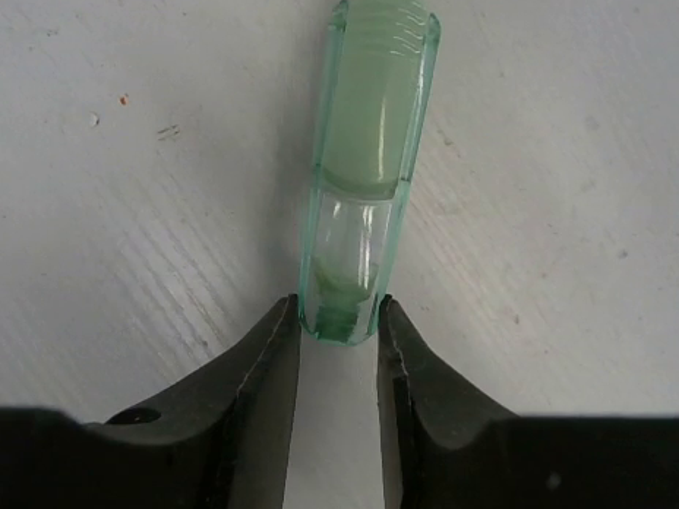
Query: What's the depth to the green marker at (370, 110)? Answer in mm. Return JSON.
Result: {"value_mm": 132}
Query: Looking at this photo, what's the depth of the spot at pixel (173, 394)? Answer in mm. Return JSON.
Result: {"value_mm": 87}
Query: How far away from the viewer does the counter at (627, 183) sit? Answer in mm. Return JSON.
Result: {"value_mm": 169}
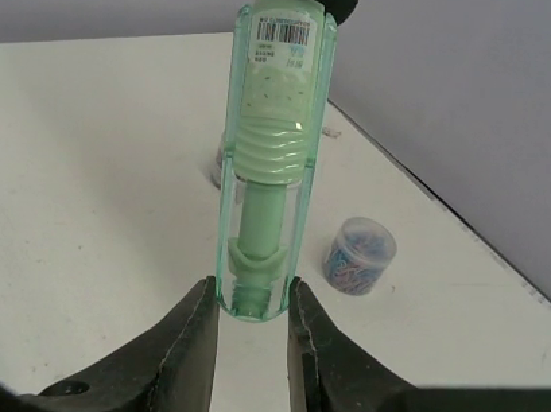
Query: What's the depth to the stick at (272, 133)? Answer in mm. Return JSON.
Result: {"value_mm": 136}
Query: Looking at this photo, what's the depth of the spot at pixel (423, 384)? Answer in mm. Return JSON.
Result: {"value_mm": 467}
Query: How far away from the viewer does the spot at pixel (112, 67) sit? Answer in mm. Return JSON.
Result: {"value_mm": 686}
